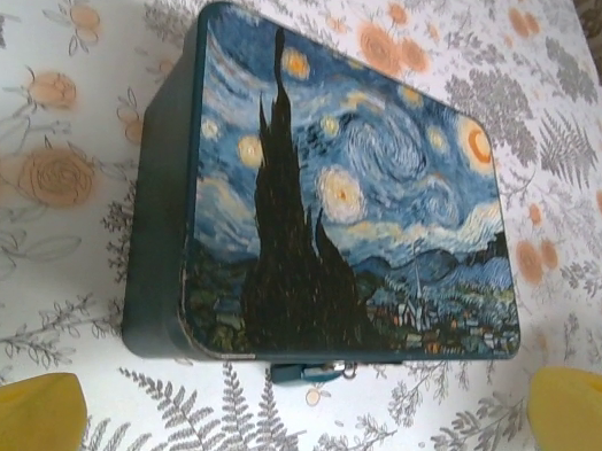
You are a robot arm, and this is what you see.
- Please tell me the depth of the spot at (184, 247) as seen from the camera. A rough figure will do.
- Estimated at 13 cm.
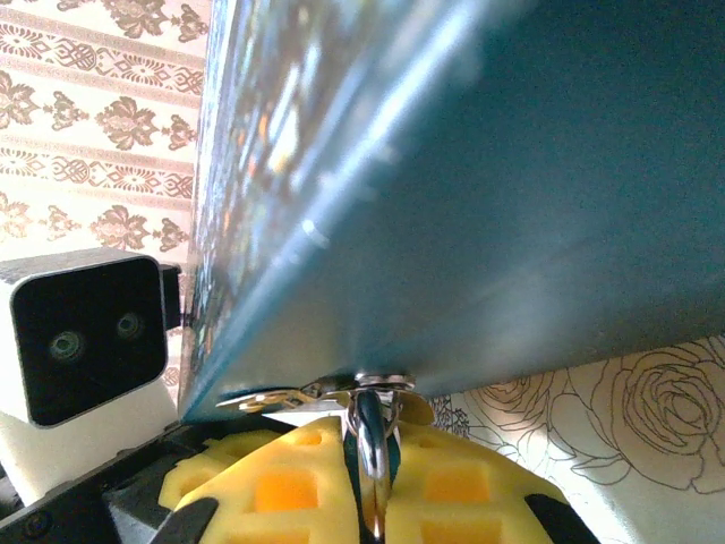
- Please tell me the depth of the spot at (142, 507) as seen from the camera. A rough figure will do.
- Estimated at 11 cm.
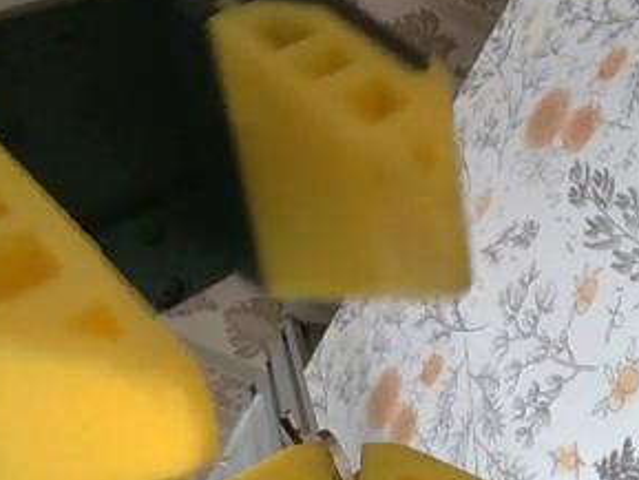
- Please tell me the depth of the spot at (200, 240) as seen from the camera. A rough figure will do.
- Estimated at 18 cm.
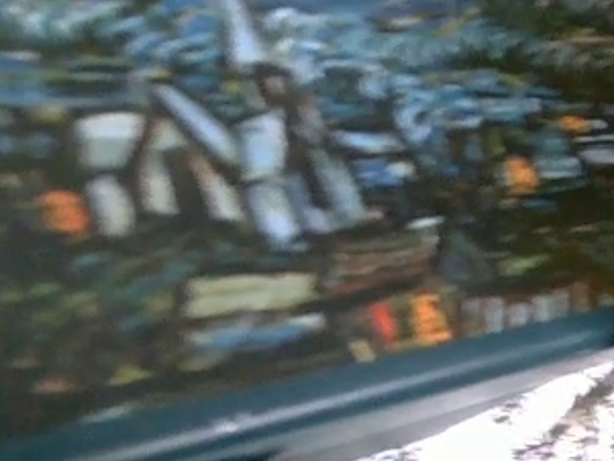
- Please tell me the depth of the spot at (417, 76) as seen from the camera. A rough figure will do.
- Estimated at 6 cm.
